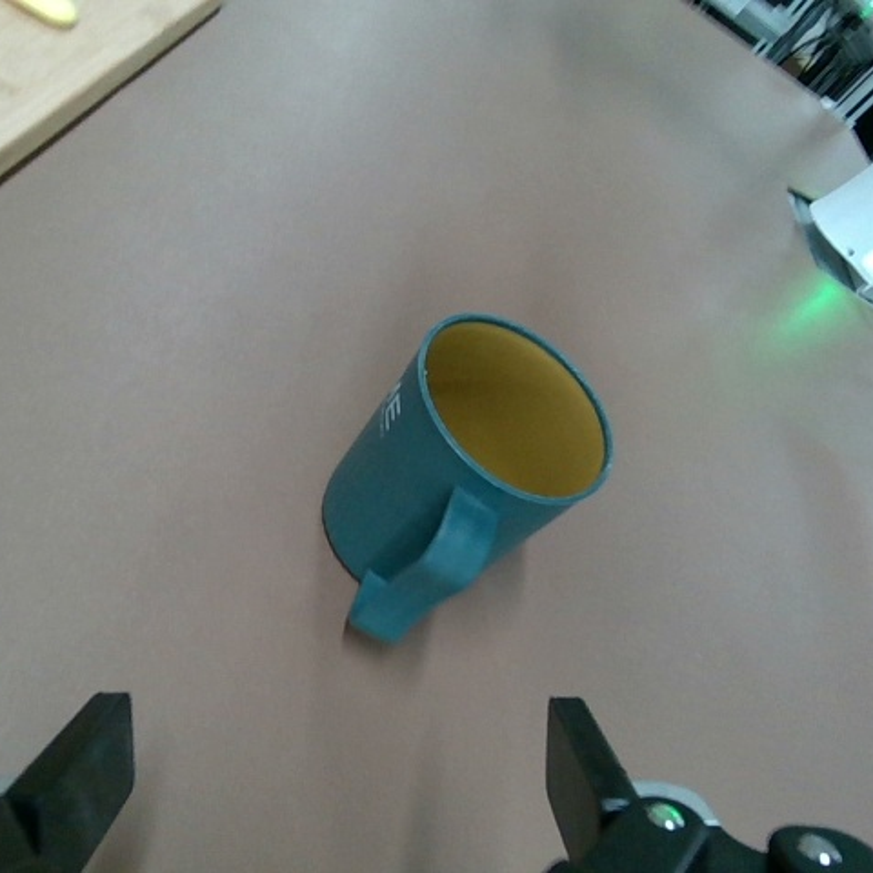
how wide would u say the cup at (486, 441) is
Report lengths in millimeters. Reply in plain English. To fit around the cup at (486, 441), the fingers should spread 70mm.
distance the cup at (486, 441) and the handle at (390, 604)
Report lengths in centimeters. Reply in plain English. The real-world distance between the cup at (486, 441) and the handle at (390, 604) is approximately 9.3cm.
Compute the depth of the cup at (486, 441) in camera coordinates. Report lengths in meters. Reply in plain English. The cup at (486, 441) has a depth from the camera of 0.304m.
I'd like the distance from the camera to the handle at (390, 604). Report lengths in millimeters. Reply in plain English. The handle at (390, 604) is at a depth of 243mm.
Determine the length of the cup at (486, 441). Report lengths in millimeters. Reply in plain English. At full length, the cup at (486, 441) measures close to 119mm.
